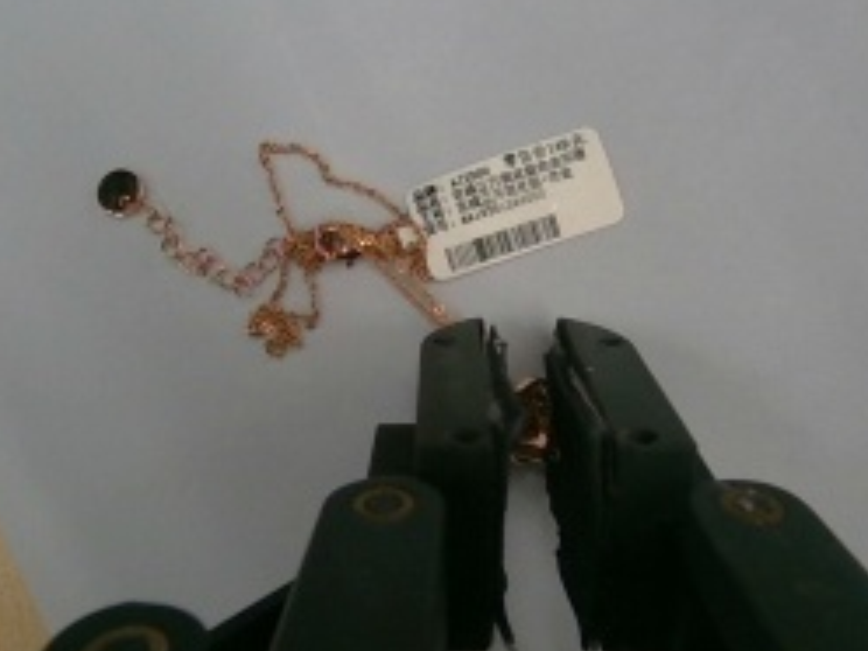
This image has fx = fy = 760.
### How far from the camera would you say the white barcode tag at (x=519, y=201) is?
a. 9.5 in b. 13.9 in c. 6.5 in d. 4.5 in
d

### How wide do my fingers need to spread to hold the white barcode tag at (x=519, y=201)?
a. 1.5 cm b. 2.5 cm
a

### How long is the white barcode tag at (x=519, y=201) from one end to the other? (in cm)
2.9 cm.

